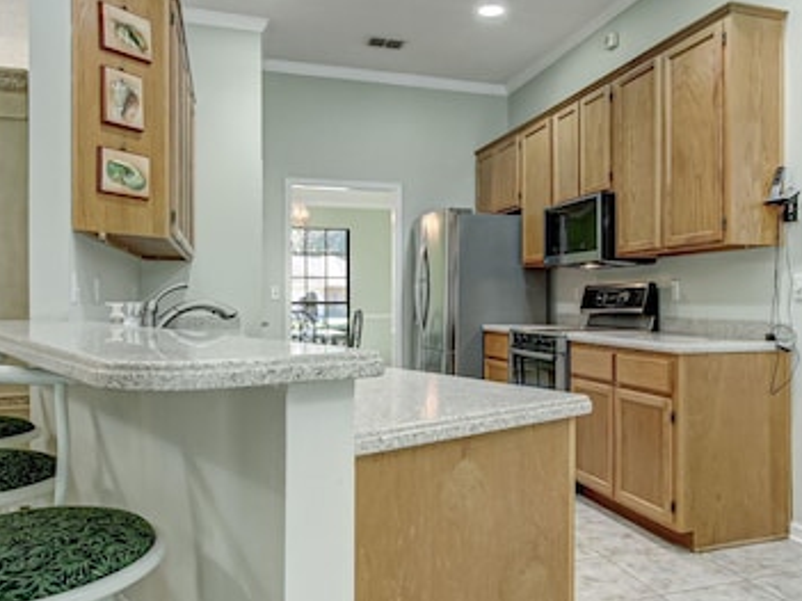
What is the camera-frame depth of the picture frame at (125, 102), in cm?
248.8
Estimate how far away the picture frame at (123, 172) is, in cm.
248.4
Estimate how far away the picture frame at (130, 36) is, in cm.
252.6
